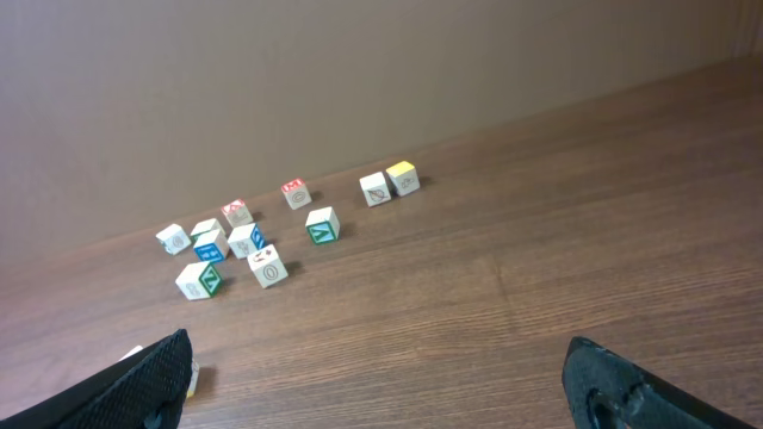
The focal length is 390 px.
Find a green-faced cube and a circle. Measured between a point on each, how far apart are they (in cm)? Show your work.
Green-faced cube: at (199, 280), depth ≈ 41.7 cm
Circle: at (268, 272), depth ≈ 40.8 cm
Difference across the image ≈ 7.9 cm
Depth difference = 41.7 - 40.8 = 0.9 cm
Straight-line distance = √(difference across the image² + depth difference²) = √(7.9² + 0.9²) = 8.0 cm
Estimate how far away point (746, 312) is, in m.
0.24
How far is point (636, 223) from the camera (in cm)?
33.0
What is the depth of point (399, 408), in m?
0.26
